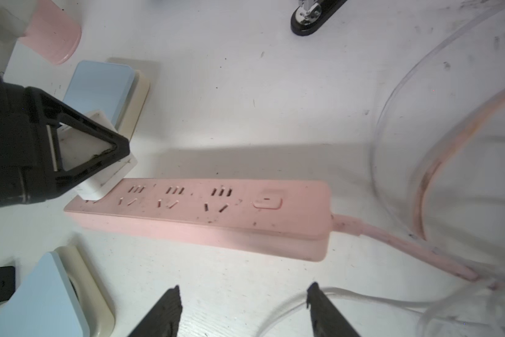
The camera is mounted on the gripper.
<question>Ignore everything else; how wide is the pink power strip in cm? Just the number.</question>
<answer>5</answer>
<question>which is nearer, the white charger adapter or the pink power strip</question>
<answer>pink power strip</answer>
